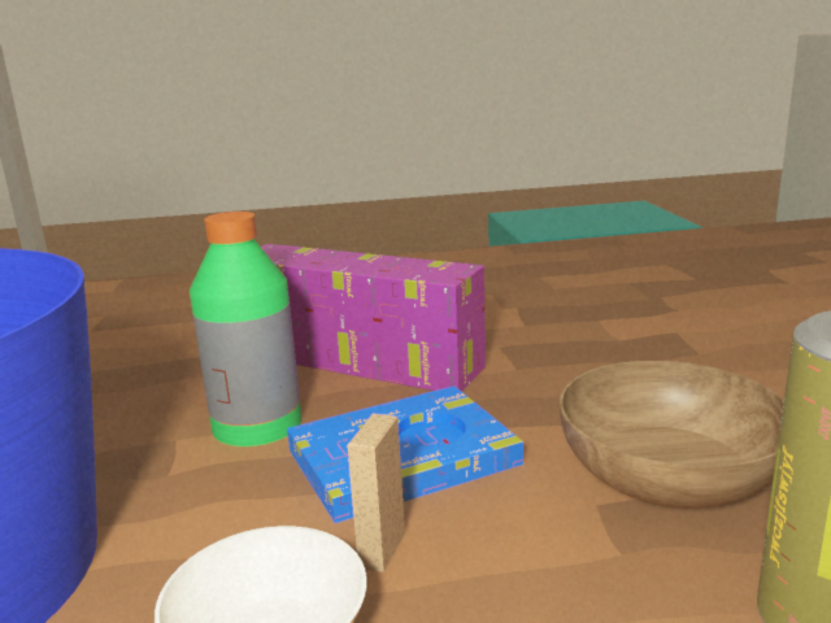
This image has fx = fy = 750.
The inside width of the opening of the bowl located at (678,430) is 12.2 centimeters.
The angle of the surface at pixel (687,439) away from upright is 90 degrees.
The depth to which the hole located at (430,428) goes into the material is 0.8 centimeters.
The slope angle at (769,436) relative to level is 59 degrees.
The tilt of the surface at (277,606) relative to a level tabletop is 0 degrees.
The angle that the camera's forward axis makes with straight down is 70 degrees.
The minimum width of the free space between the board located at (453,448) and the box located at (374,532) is 1.8 centimeters.
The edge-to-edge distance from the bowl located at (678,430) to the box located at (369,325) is 9.4 centimeters.
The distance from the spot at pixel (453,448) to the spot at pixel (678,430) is 14.4 centimeters.
